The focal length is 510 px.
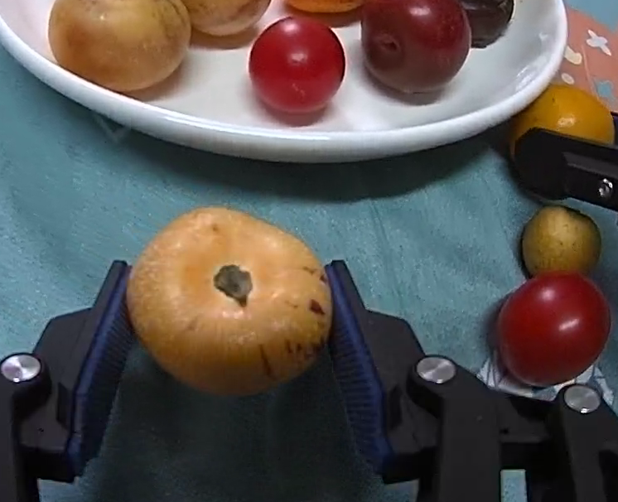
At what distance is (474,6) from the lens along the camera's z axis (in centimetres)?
18.2

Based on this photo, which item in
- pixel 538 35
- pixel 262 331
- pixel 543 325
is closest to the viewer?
pixel 262 331

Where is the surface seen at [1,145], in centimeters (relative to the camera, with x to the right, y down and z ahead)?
(-10.2, -3.2, 14.5)

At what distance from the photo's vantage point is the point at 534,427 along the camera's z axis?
0.256ft

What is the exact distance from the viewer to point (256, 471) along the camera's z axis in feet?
0.379

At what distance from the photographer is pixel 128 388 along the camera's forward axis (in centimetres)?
11.9

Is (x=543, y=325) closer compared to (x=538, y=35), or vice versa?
(x=543, y=325)

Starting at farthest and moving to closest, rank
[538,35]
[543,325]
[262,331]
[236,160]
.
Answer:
[538,35]
[236,160]
[543,325]
[262,331]

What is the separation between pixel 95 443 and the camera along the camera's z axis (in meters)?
0.078

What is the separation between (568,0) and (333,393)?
26.7 cm

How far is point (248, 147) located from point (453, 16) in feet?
0.281

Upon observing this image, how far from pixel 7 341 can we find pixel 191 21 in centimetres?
12.1

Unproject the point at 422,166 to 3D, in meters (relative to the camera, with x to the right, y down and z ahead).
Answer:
(0.038, -0.027, 0.168)

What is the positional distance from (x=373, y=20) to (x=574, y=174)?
0.265 ft

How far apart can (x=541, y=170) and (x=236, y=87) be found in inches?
4.19

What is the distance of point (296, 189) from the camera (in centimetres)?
15.6

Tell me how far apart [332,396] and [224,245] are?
5.0cm

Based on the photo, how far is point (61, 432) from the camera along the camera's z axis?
68mm

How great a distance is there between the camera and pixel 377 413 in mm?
78

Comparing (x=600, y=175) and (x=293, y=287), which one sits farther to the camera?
(x=600, y=175)

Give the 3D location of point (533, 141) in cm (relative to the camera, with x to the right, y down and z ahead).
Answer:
(7.4, -3.2, 15.1)

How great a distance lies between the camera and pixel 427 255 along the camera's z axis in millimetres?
153

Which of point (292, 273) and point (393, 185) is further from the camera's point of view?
point (393, 185)
